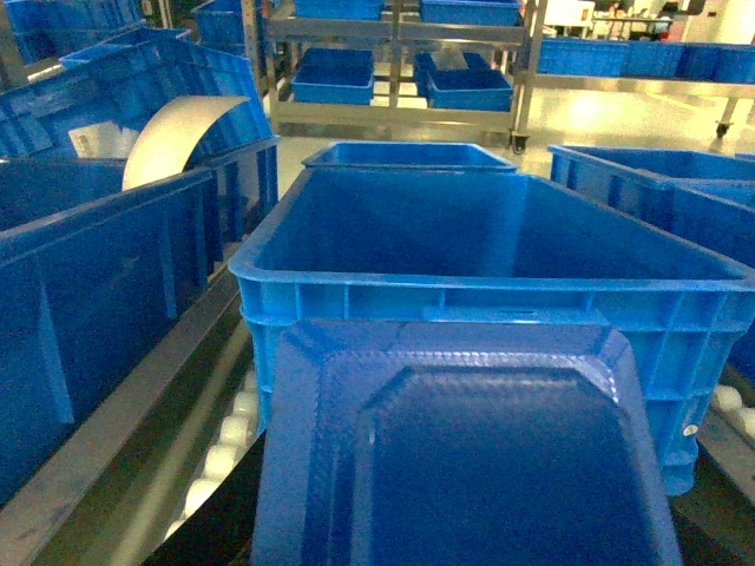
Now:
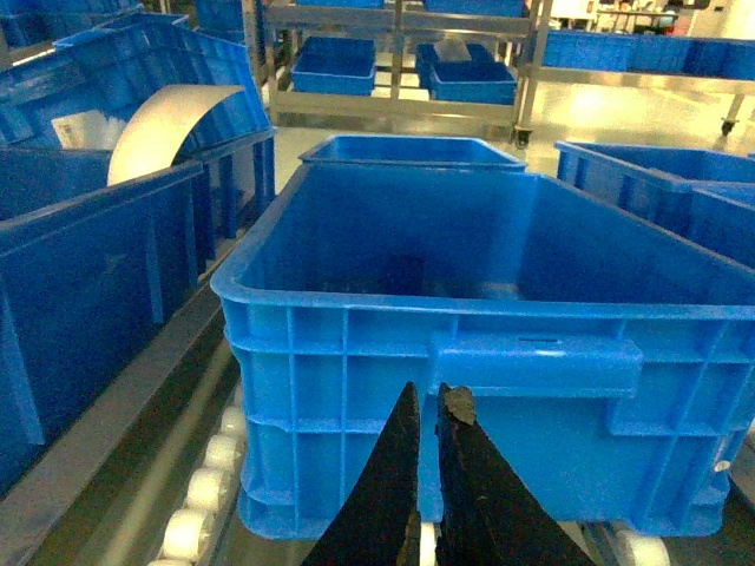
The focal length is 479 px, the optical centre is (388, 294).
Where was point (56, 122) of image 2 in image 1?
[72, 133]
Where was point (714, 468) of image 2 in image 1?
[683, 432]
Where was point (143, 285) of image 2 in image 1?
[158, 282]
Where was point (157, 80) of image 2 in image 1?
[167, 92]
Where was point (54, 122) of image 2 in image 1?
[71, 133]
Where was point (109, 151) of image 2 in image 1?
[123, 159]
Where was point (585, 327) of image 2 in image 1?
[558, 300]
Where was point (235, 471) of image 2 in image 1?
[247, 446]
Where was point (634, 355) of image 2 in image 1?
[600, 324]
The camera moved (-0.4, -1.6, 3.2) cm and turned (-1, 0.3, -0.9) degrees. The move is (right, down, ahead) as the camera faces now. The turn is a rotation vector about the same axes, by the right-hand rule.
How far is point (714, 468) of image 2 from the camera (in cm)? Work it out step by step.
In image 1: (683, 432)
Lens distortion: small
With the camera's turn undone = (683, 432) rotated by (1, -0.3, 0.9) degrees = (676, 427)
Parallax in y = 427 - 468 = -41 px
Pixels from centre = 427 - 294 = 133 px
Depth = (focal length * move down - pixels from centre * move ahead) / parallax = (479 * (-1.6) - 133 * 3.2) / (-41) = (-766.4 - 425.6) / (-41) = -1192 / (-41) = 29.1 cm
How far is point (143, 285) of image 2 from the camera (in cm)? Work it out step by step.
In image 1: (158, 282)
Lens distortion: small
With the camera's turn undone = (158, 282) rotated by (1, -0.3, 0.9) degrees = (155, 270)
Parallax in y = 270 - 285 = -15 px
Pixels from centre = 270 - 294 = -24 px
Depth = (focal length * move down - pixels from centre * move ahead) / parallax = (479 * (-1.6) - (-24) * 3.2) / (-15) = (-766.4 - (-76.8)) / (-15) = -689.6 / (-15) = 46.0 cm
